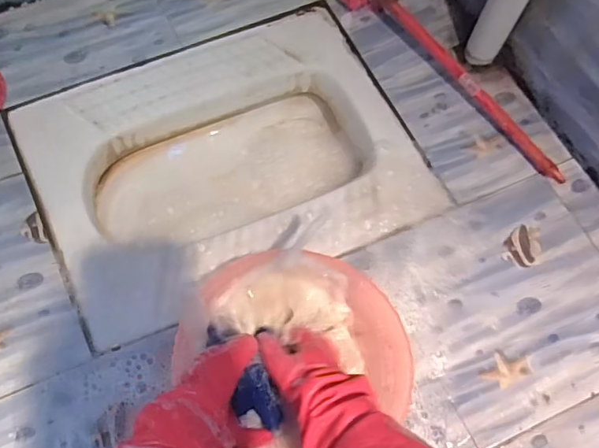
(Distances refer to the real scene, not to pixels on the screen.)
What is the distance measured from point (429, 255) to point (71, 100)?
22.85 inches

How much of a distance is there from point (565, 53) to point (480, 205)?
0.240 m

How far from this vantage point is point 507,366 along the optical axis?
0.676 meters

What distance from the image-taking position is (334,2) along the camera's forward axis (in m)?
0.926

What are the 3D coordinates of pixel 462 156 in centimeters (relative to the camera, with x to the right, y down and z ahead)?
(23.7, -9.5, 81.7)

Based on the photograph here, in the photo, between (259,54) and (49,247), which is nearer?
(49,247)

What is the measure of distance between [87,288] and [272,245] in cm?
26.1

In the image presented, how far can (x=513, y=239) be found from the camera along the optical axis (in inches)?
30.15

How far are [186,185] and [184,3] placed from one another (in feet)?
0.984

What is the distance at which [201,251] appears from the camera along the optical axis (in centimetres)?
69.0

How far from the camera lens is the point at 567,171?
83.7 cm

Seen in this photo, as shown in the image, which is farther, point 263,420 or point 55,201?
point 55,201

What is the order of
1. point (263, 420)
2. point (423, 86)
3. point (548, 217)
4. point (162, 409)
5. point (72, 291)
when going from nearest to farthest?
point (162, 409), point (263, 420), point (72, 291), point (548, 217), point (423, 86)

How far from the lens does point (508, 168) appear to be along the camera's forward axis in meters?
0.831

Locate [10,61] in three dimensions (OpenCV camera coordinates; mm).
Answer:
(-453, -250, 790)

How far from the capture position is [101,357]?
610 millimetres

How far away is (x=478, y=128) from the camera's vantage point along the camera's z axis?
2.771 feet

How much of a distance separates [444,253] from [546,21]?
1.200 feet

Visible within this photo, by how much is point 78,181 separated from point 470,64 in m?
0.642

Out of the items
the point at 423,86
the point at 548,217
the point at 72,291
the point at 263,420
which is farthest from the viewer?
the point at 423,86

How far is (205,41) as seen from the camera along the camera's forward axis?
2.807ft

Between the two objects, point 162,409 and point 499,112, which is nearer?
point 162,409

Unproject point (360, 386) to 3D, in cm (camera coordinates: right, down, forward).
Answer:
(5.7, 15.7, 48.2)
